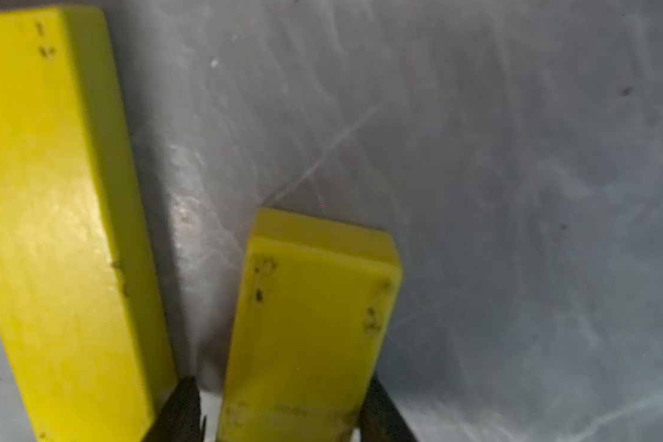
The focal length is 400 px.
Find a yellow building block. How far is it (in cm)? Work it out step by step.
Location: (314, 316)
Edges: (226, 370), (366, 394)
Apparent span = sqrt((366 - 226)**2 + (394 - 370)**2) = 142 px
True span ~ 2.9 cm
Depth = focal length * true span / apparent span = 400 * 2.9 / 142 = 8.2 cm
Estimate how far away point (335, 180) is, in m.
0.08
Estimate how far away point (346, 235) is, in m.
0.08
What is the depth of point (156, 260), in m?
0.09
